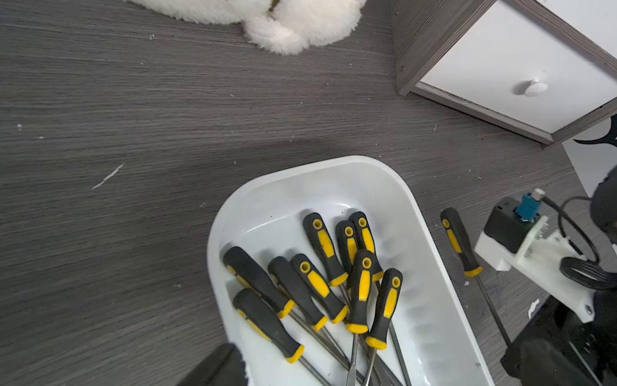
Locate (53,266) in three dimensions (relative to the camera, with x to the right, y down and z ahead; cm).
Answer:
(-14.9, 4.1, 23.3)

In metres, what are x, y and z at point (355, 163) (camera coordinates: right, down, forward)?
(0.040, -0.023, 0.261)

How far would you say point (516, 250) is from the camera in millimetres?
218

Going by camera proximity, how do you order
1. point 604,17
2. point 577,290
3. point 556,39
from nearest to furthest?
1. point 577,290
2. point 604,17
3. point 556,39

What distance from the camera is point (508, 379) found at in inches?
12.52

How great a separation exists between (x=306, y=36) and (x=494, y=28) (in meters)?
0.20

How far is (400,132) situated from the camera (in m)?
0.38

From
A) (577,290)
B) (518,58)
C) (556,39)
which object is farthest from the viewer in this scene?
(518,58)

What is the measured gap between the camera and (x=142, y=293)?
243 mm

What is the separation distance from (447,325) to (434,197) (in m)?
0.15

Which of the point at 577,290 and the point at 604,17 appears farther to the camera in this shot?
the point at 604,17

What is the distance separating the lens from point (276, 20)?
0.32 metres

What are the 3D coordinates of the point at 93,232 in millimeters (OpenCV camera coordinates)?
(-135, 24, 246)

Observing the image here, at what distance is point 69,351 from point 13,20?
21.8cm

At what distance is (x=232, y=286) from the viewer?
9.88 inches

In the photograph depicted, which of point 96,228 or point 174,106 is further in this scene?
point 174,106

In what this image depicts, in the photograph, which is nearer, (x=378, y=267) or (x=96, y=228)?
(x=96, y=228)

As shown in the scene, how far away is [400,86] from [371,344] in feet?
0.94

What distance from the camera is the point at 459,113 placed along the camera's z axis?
441mm

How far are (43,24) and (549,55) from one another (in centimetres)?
48.2

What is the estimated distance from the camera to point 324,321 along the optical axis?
258mm

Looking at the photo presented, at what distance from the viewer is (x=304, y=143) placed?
1.074 ft

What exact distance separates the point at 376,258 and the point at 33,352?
22.3cm
